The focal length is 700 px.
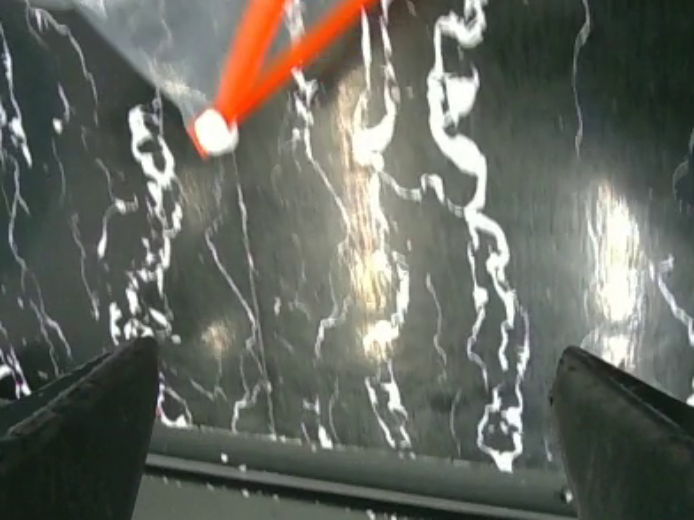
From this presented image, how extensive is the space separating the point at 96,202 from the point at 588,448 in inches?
13.70

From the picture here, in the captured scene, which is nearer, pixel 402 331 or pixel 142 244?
pixel 402 331

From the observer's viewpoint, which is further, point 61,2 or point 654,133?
point 61,2

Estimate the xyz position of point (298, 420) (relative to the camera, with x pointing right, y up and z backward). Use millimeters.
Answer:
(-29, -95, -412)

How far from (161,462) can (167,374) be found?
0.07 m

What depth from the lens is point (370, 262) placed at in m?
0.36

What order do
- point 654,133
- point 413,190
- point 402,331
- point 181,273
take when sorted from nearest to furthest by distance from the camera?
1. point 654,133
2. point 413,190
3. point 402,331
4. point 181,273

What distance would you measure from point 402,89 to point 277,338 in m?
0.16

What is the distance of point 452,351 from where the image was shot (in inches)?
14.15

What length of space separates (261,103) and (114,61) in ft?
0.29

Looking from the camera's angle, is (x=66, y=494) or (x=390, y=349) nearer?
(x=66, y=494)

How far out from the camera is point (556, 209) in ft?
1.03

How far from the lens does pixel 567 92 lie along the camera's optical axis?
296 mm

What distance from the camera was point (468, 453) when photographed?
378mm

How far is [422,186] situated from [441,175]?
1.1 centimetres

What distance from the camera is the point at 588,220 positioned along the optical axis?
312 mm

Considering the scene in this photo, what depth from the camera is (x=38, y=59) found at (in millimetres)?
388

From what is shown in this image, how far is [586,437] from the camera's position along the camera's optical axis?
0.13m

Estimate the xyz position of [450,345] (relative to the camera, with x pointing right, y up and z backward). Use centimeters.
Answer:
(5.4, -4.5, -35.9)

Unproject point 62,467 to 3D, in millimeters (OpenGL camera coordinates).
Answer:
(-42, -31, -102)

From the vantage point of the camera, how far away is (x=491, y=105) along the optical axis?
0.31 metres

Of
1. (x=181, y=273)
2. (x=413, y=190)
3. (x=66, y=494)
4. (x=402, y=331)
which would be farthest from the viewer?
(x=181, y=273)

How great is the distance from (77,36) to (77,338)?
193 millimetres
